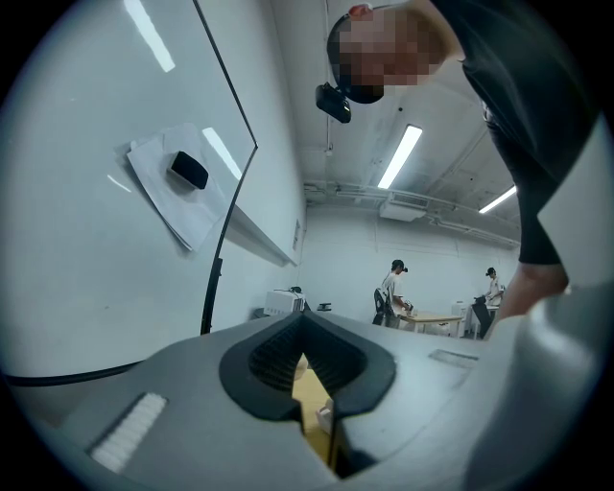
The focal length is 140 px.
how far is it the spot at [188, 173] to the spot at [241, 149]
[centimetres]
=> About 32.8 centimetres.
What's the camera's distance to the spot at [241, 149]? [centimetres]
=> Looks like 51.3 centimetres.
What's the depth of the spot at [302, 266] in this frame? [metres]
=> 3.310 metres, roughly.
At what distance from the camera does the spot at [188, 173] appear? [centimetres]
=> Close to 27.6 centimetres.
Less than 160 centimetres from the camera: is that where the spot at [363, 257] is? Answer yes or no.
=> no
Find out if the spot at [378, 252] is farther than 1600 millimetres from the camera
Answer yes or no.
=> yes
